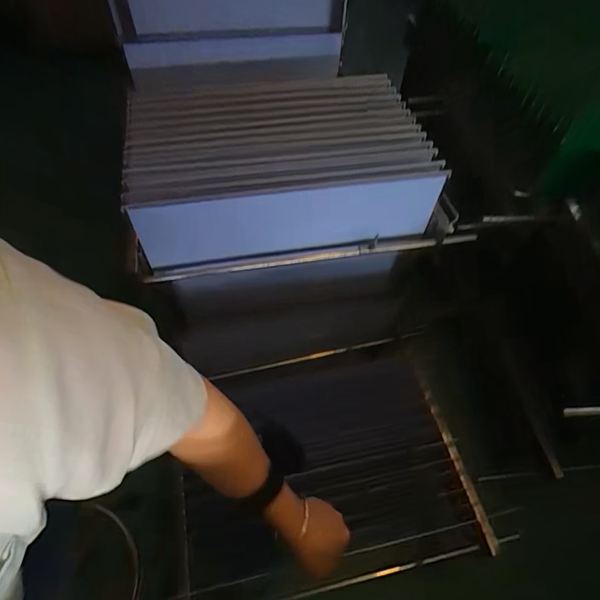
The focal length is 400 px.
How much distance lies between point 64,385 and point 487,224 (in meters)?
0.795

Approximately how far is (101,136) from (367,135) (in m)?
0.922

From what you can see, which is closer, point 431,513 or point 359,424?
point 431,513

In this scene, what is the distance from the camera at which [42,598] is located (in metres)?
0.379

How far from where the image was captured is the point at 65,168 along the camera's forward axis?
56.06 inches

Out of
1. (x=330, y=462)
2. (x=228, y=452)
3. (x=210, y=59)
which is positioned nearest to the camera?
(x=228, y=452)

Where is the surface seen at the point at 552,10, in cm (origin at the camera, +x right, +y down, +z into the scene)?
(56.4, -64.8, 89.7)

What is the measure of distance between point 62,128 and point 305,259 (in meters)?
1.102

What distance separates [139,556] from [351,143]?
3.004ft

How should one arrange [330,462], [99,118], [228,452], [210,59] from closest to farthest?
1. [228,452]
2. [330,462]
3. [210,59]
4. [99,118]

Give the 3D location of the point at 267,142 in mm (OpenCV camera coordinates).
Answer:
(-60, -288, 733)

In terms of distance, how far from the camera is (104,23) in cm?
83.9

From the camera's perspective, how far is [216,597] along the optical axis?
680 millimetres

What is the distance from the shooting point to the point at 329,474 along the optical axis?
696mm

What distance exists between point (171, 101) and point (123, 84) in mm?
288

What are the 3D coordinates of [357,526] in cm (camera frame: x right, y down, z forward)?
(9.3, 36.9, 65.4)

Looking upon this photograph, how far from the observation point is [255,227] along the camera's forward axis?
67.7 cm

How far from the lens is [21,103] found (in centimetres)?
129.8

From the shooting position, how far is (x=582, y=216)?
731 millimetres

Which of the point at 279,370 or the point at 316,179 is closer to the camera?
the point at 316,179

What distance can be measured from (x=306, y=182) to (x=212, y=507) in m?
0.579

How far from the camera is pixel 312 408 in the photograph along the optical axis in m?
0.754
